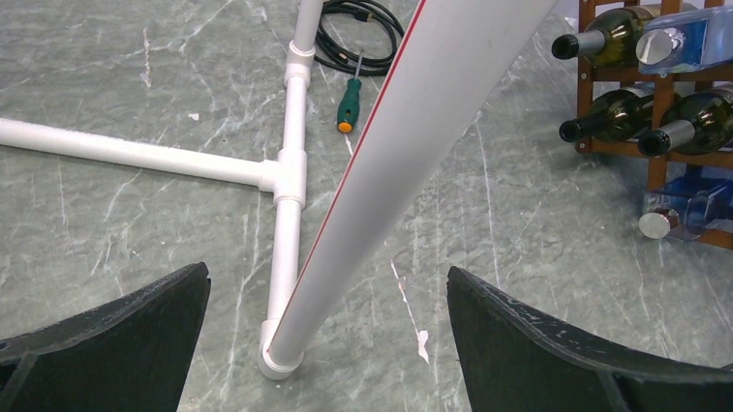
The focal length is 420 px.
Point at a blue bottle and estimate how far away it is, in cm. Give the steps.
Pixel: (687, 206)
Endpoints: (676, 178), (703, 231)
Size in the image = √((703 - 676)² + (231 - 178)²) = 59 px
Physical size ≈ 7.6 cm
Distance = focal length × physical size / size in the image = 420 × 7.6 / 59 = 54.1 cm
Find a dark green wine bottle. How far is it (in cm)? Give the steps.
Pixel: (708, 119)
Endpoints: (689, 94), (706, 153)
Size in the image = √((706 - 689)² + (153 - 94)²) = 61 px
Physical size ≈ 7.2 cm
Distance = focal length × physical size / size in the image = 420 × 7.2 / 61 = 49.6 cm
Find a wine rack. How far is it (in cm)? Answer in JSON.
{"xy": [725, 238], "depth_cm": 51.0}
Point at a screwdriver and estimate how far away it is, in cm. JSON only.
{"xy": [349, 106], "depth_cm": 53.2}
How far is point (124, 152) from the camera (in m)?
0.410
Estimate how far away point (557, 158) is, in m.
0.636
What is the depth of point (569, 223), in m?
0.572
